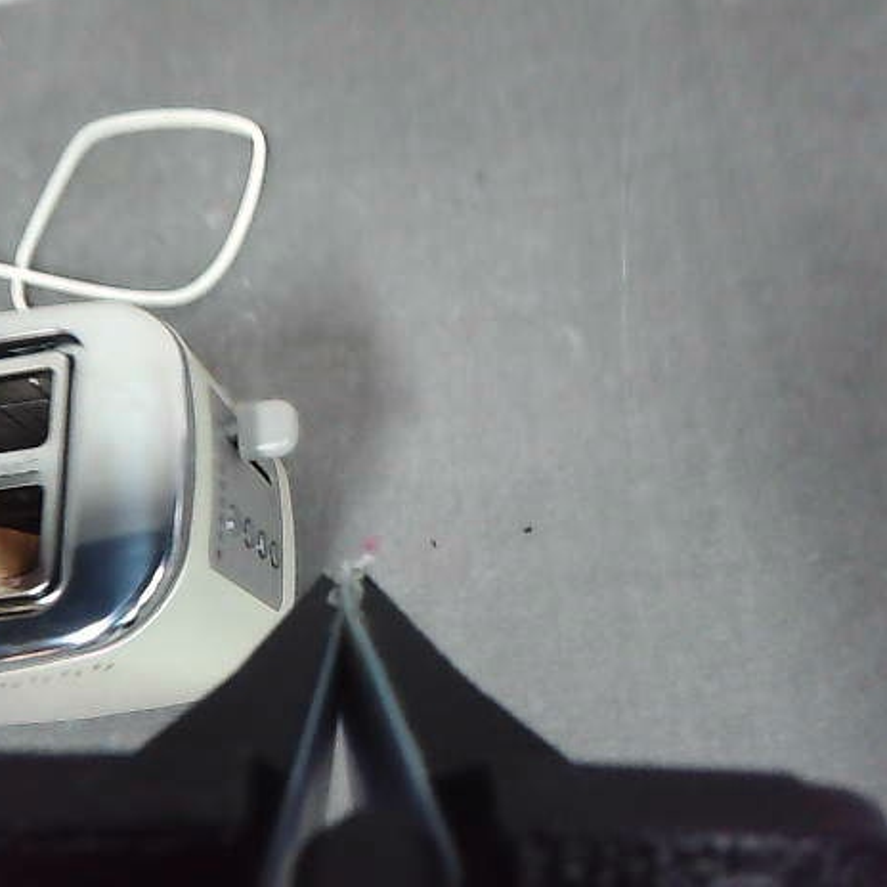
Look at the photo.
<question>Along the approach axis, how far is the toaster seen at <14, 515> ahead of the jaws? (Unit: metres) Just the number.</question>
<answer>0.203</answer>
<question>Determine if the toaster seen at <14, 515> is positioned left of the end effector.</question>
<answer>Yes</answer>
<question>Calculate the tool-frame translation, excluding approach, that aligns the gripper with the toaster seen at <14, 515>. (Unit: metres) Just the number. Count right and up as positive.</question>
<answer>(-0.141, -0.091)</answer>
